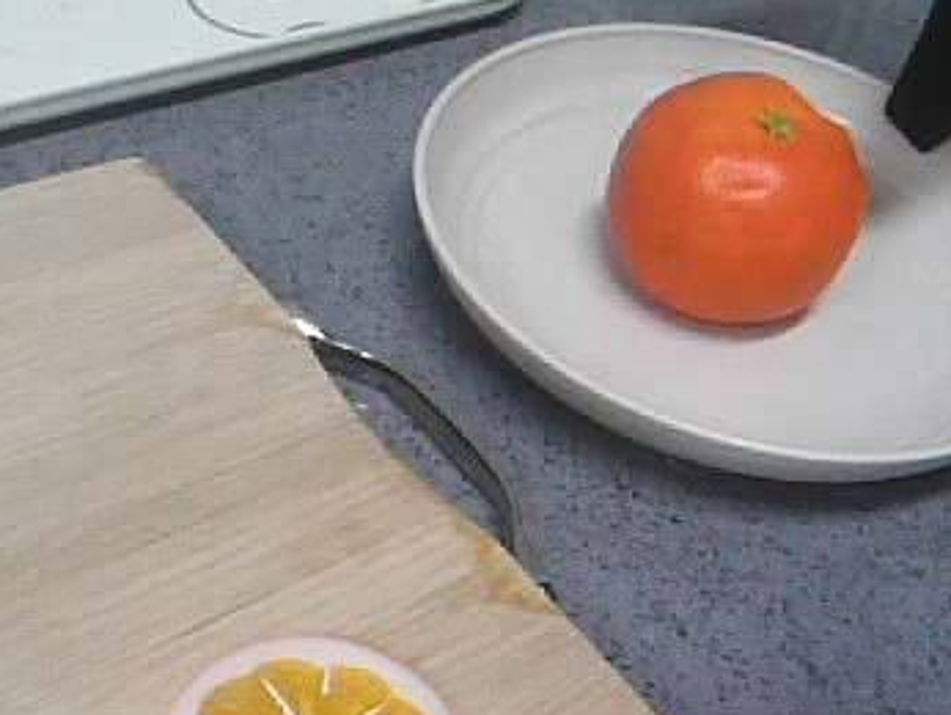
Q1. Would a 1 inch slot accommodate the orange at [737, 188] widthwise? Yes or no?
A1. No

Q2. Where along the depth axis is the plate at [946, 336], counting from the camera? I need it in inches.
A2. 16.1

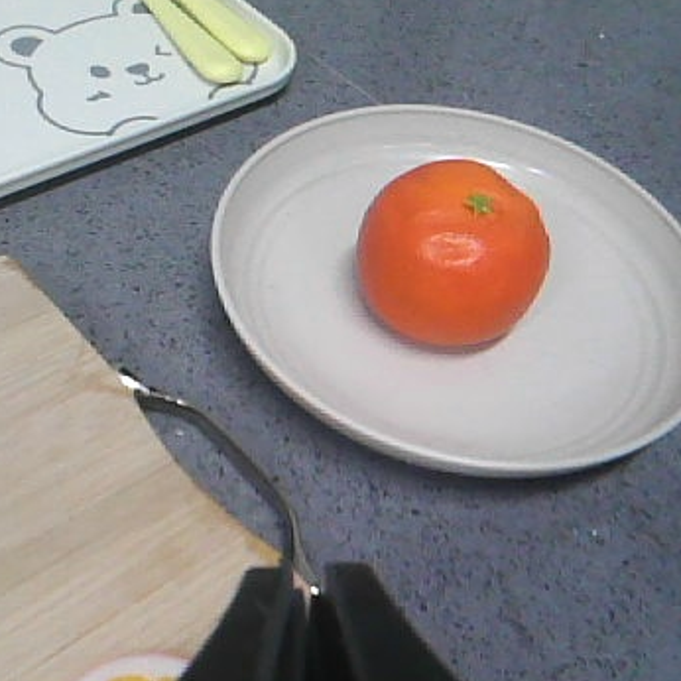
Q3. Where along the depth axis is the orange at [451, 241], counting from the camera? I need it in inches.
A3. 13.5

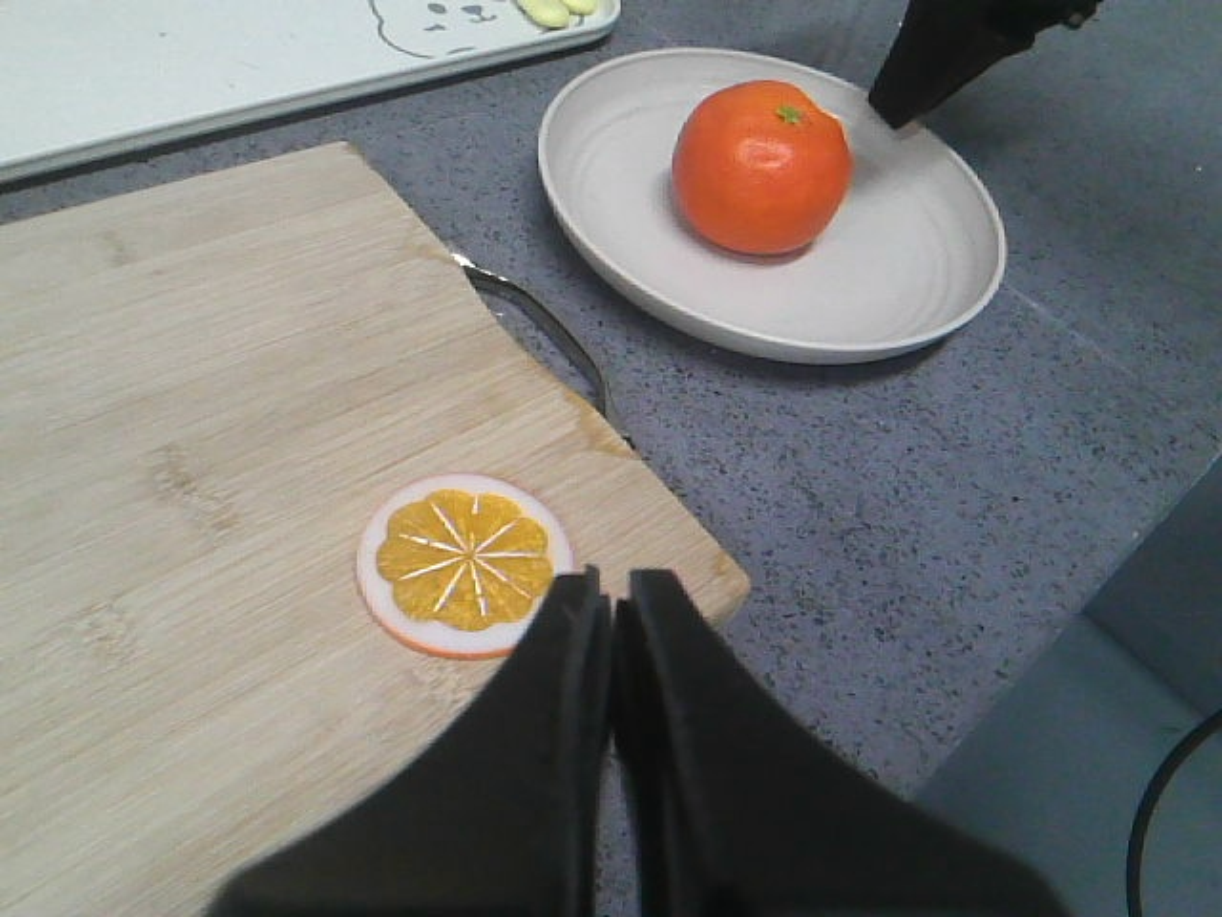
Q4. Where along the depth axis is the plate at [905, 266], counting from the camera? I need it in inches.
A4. 16.2

